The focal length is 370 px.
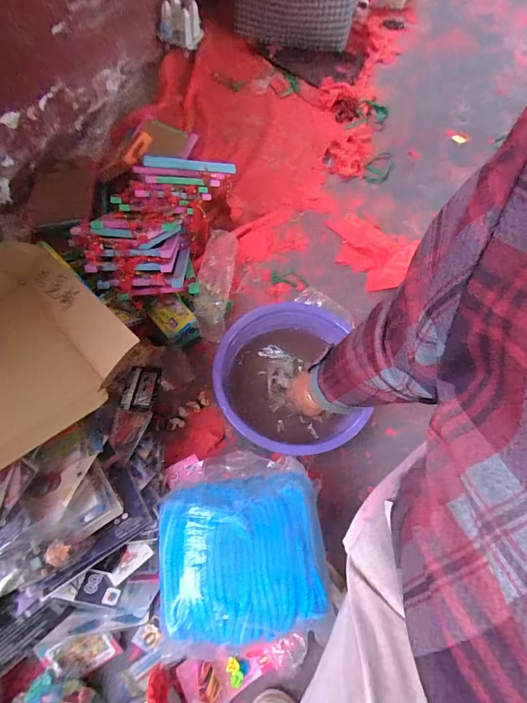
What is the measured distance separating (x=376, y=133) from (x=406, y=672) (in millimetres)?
1336

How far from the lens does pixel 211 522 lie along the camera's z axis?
49.9 cm

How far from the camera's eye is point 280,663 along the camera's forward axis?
55.4 centimetres

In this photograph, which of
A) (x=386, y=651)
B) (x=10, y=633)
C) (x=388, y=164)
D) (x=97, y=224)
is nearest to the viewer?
(x=386, y=651)

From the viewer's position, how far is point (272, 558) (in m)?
0.483

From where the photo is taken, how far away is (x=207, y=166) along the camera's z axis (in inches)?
35.73

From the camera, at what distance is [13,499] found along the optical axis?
1.600 ft

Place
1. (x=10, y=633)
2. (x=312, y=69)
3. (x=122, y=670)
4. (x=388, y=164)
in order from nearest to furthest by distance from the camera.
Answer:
(x=10, y=633) → (x=122, y=670) → (x=388, y=164) → (x=312, y=69)

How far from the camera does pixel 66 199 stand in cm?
106.4

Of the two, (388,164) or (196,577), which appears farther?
(388,164)

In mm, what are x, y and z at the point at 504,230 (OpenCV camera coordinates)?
(102, -51, 158)

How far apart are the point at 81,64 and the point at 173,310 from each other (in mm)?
804

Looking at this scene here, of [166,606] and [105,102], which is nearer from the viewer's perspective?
[166,606]

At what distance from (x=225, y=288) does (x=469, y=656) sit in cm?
75.3

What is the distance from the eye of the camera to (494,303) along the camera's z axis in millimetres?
153

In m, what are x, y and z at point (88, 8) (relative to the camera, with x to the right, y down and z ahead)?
(-0.487, -0.954, 1.040)

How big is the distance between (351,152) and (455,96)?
1.911 feet

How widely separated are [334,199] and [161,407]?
2.403ft

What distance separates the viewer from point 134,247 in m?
0.726

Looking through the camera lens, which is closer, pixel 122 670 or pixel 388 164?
pixel 122 670

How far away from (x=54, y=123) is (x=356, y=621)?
1.279 metres

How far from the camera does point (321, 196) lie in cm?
104.3

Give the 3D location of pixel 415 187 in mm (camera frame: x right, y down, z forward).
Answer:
(444, -478, 1092)
